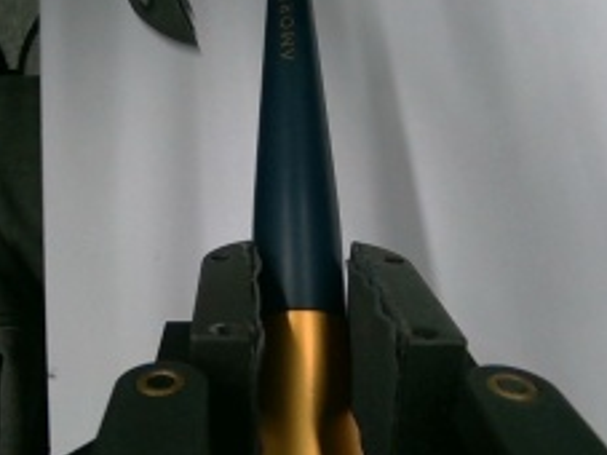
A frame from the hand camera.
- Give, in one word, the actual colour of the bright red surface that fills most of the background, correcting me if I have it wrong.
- White
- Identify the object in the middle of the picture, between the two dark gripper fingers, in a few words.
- A tapered navy and gold handle
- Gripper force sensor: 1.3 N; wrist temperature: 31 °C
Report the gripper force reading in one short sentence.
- The gripper force reading is 1.3 N.
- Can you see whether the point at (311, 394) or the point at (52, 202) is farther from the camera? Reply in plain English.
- It's the point at (52, 202).
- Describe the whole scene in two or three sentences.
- Two dark gripper fingers sit on either side of a tapered navy and gold handle that runs up the middle of the view. Behind it is a pale, whitish surface, with part of a dark, pointed object at the top left. A dark area shows along the left edge.
